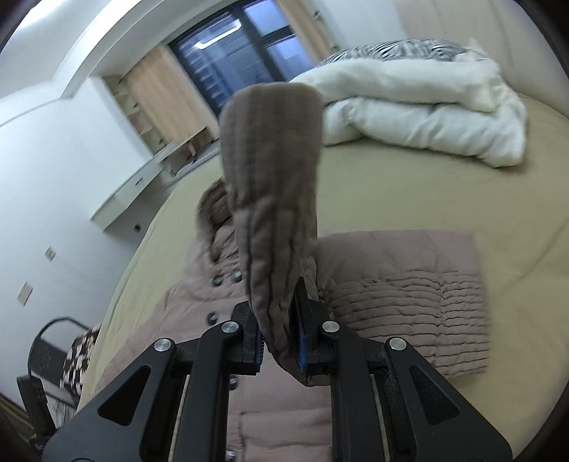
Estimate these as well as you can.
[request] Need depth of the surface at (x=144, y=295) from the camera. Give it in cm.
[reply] 55.4 cm
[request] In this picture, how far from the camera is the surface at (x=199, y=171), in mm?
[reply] 1413 mm
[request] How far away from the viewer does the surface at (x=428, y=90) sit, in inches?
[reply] 10.9 in
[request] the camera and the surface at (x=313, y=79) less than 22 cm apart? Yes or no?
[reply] no
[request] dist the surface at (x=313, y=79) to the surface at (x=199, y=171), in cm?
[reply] 111.4 cm
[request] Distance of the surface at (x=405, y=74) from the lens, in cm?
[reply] 29.5 cm
